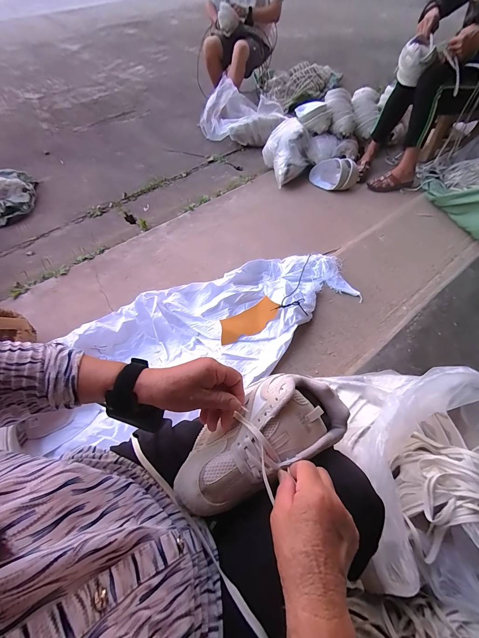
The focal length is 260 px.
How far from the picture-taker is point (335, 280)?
104.9 cm

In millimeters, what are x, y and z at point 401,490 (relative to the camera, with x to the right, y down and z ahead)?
(282, 298, 460)

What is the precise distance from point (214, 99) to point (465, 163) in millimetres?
1720

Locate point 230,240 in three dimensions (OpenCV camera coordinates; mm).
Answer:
(-46, -404, 1352)

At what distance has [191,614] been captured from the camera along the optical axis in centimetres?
23.8

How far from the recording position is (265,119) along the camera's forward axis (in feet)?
6.392

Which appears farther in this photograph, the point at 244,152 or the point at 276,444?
the point at 244,152

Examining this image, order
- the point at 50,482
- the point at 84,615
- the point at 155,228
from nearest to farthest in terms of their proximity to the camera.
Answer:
the point at 84,615
the point at 50,482
the point at 155,228

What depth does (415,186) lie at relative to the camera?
1492mm

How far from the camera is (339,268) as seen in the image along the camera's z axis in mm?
1104

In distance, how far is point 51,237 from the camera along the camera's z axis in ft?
4.976

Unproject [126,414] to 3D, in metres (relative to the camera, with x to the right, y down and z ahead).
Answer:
(-0.141, 0.119, 0.329)

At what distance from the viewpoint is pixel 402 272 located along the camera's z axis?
43.33 inches

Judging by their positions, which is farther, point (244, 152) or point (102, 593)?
point (244, 152)

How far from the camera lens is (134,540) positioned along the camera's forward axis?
0.233 meters

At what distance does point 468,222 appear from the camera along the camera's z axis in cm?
113.7

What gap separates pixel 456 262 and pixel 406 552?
1149mm

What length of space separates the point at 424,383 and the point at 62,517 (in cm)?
54.0

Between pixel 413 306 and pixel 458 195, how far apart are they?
58.9 centimetres

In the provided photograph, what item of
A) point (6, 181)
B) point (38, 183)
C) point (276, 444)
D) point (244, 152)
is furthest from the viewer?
point (244, 152)

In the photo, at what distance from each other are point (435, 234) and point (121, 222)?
1.644m

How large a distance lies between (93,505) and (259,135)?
2368 millimetres

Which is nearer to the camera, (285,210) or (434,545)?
(434,545)
